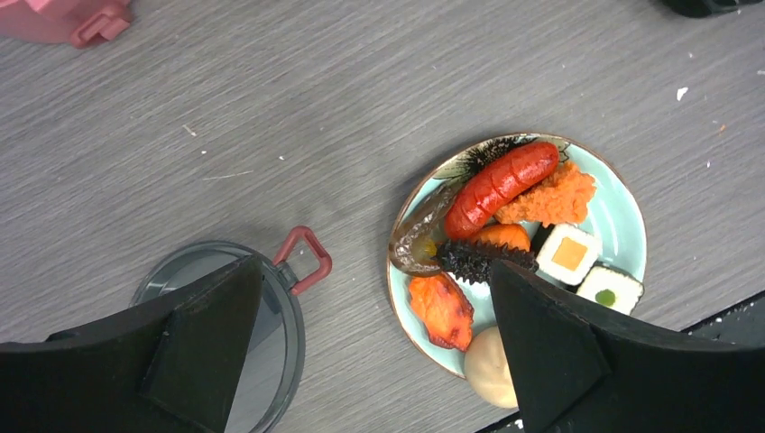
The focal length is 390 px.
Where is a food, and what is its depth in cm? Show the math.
Pixel: (501, 185)
Endpoints: (445, 227), (552, 143)
Size in pixels = √((552 - 445)² + (227 - 143)²) = 136 px
Actual size ≈ 9.1 cm
Depth = focal length · actual size / size in pixels = 390 · 9.1 / 136 = 26.1 cm
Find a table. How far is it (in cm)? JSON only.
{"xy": [271, 135], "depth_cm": 28.3}
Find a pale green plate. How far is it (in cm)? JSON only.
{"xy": [622, 216], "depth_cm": 29.3}
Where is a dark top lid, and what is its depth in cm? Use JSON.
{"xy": [281, 311], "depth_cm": 25.4}
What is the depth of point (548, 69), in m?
0.287
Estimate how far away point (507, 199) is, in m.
0.268
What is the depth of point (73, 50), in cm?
26.3
